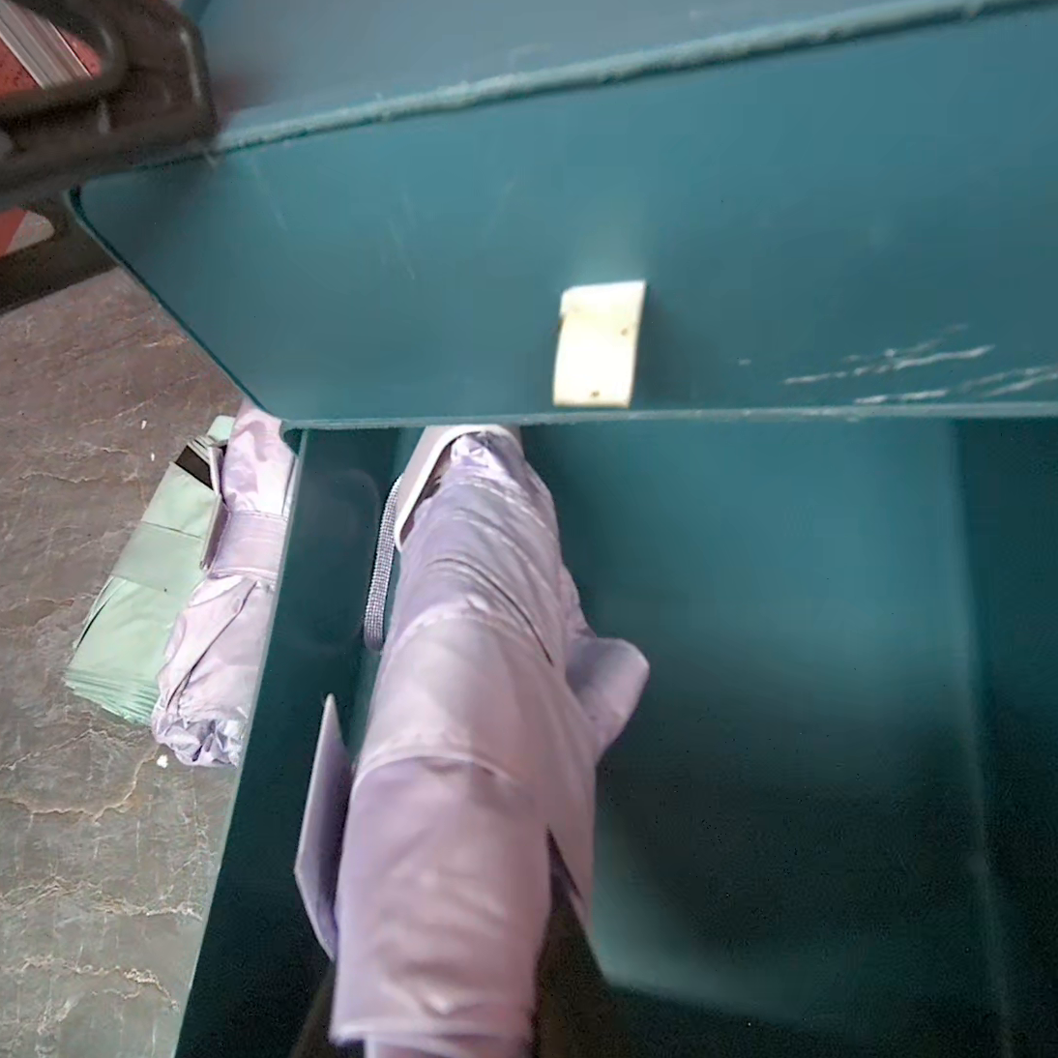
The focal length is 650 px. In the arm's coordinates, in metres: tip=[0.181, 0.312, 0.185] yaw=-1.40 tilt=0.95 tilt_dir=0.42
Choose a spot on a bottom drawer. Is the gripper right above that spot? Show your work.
Bottom drawer: pixel (882, 925)
Spot straight below the gripper: (615, 899)
Error right in the image ≈ 0.073 m
Error up in the image ≈ -0.004 m
Image right, in the arm's axes = (cos(yaw), sin(yaw)) = (cos(-1.40), sin(-1.40)) = (0.170, -0.985)
Image up, in the arm's axes = (-sin(yaw), cos(yaw)) = (0.985, 0.170)
Move = error right · image right + error up · image up = 0.073 · (0.170, -0.985) + (-0.004) · (0.985, 0.170) = (0.008, -0.073) m
Target = tip + move = (0.181, 0.312) + (0.008, -0.073) = (0.189, 0.239) m
Distance to move = √(0.008² + (-0.073)²) = 0.073 m
Lined up (within 0.02 m)? 0.073 ≥ 0.02, so no
